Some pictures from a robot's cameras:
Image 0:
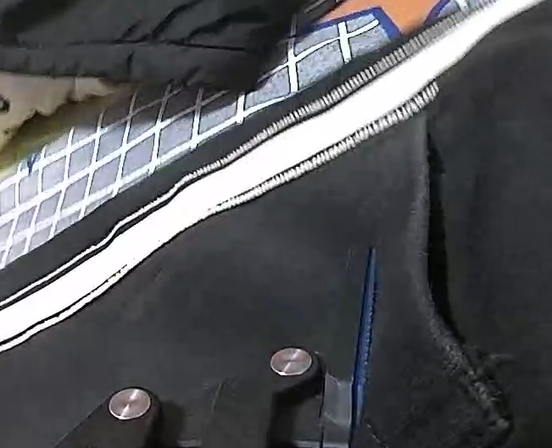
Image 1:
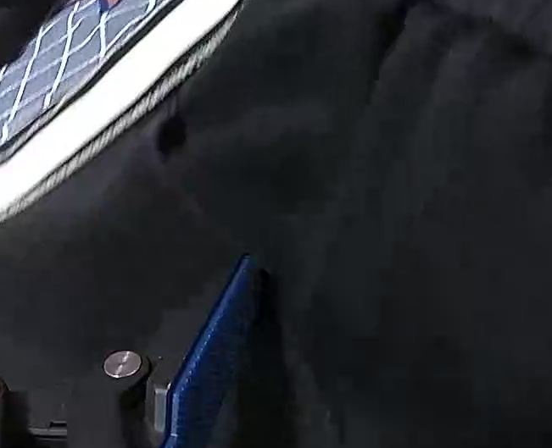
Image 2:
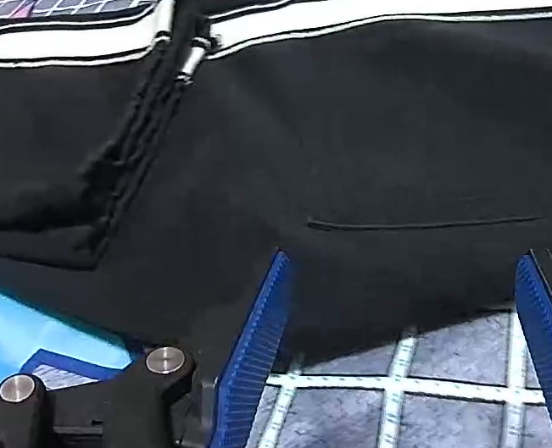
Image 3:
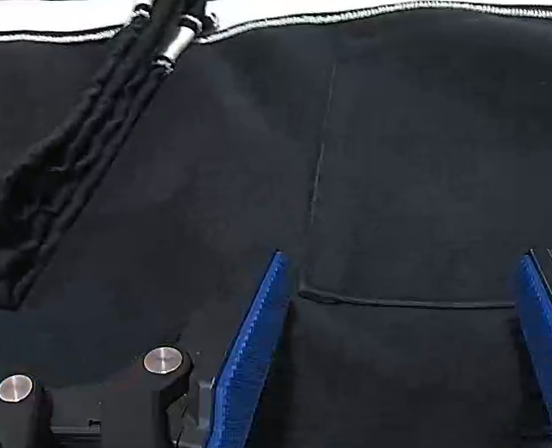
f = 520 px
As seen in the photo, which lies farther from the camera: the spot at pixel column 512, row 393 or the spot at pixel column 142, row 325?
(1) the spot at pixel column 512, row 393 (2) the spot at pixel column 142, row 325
2

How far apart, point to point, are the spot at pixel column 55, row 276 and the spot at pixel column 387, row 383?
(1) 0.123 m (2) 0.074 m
1

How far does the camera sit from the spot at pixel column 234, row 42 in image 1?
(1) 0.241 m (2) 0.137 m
2

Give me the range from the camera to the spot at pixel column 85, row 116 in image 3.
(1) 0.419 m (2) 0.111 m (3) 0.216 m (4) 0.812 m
3

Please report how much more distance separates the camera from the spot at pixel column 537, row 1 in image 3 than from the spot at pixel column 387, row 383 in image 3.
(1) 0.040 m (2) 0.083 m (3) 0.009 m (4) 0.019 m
2

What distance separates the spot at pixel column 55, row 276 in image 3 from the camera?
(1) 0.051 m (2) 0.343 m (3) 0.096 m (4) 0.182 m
4

